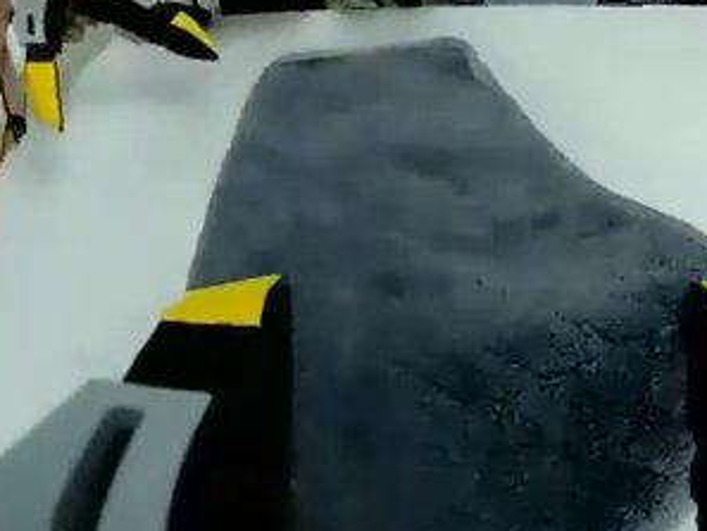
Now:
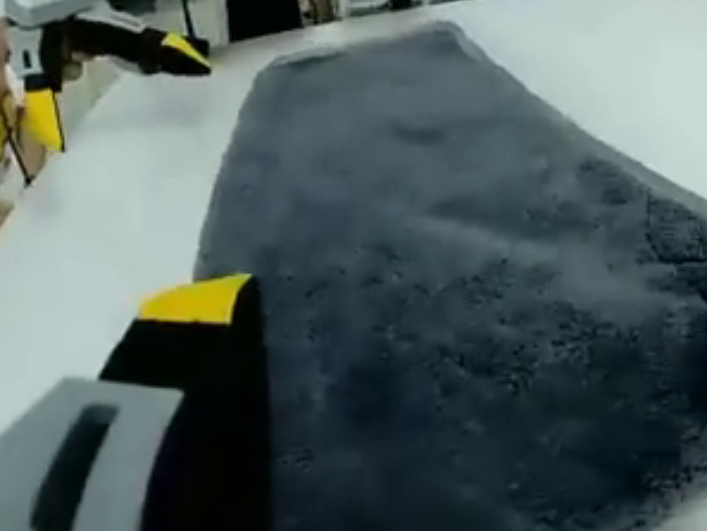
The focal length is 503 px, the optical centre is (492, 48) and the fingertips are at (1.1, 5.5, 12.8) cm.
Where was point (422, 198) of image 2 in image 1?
[422, 217]
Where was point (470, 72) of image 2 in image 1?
[477, 97]
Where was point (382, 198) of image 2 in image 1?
[383, 213]
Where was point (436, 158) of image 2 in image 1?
[438, 179]
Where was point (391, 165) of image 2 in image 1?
[394, 181]
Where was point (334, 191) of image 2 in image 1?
[337, 201]
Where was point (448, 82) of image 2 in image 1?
[455, 103]
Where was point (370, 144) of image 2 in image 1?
[374, 156]
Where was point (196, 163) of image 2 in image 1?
[196, 155]
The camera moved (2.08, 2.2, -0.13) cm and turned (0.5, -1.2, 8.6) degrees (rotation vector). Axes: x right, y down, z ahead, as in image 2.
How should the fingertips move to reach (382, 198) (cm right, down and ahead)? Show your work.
Same point in image 1: (383, 213)
Lens distortion: too large to triangulate
Estimated depth: about 17.8 cm
Right of the camera: about -4.1 cm
Down from the camera: about 5.6 cm
Offset = (right, down, depth) - fingertips = (-4.1, 5.6, 17.8) - (1.1, 5.5, 12.8) = (-5.2, 0.1, 5.0) cm
If I closed now, would that point be between the fingertips? no
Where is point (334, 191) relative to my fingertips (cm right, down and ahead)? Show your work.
Same point in image 1: (337, 201)
Lens distortion: too large to triangulate
Estimated depth: about 18.6 cm
Right of the camera: about -6.2 cm
Down from the camera: about 5.6 cm
Offset = (right, down, depth) - fingertips = (-6.2, 5.6, 18.6) - (1.1, 5.5, 12.8) = (-7.3, 0.1, 5.8) cm
If I closed now, would that point be between the fingertips? no
